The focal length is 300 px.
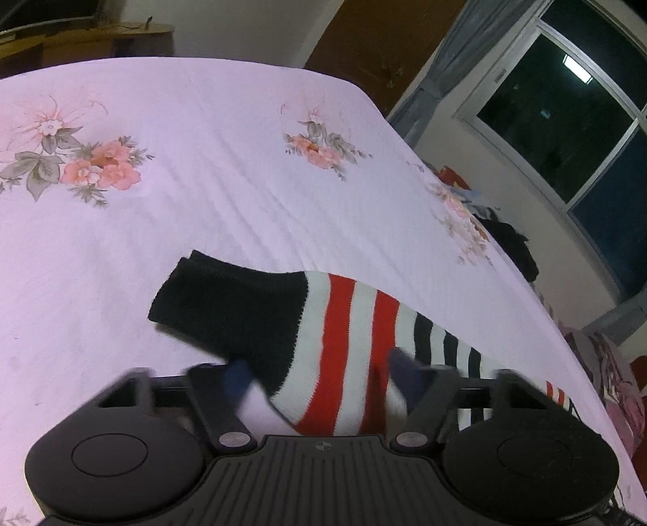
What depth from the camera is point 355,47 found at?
1616 mm

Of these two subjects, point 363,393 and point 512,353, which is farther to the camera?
point 512,353

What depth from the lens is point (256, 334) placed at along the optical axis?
14.7cm

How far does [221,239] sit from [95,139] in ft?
0.460

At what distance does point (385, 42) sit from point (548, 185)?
4.438ft

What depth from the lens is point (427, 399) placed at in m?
0.080

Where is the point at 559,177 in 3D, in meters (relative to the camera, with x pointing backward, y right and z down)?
(-1.311, 1.372, -0.608)

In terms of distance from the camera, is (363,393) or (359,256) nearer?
(363,393)

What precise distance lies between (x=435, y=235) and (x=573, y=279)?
172.2 centimetres

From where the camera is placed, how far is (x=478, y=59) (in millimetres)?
1218

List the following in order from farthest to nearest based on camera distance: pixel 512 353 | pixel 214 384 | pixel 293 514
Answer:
pixel 512 353 → pixel 214 384 → pixel 293 514

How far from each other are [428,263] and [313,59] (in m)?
2.240

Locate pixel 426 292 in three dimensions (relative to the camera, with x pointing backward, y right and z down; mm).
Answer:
(-260, 89, 10)

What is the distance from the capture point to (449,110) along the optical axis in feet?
4.897

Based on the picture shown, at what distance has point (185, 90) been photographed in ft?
0.839

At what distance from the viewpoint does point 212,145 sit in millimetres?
226

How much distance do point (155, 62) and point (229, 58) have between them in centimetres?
191.7

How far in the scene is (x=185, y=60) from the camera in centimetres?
29.3

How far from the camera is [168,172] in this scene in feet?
0.602

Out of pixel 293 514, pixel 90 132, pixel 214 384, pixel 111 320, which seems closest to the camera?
pixel 293 514

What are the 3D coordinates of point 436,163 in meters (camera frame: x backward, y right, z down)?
(-1.653, 0.669, -0.714)

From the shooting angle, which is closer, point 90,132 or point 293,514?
point 293,514

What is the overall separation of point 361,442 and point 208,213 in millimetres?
167
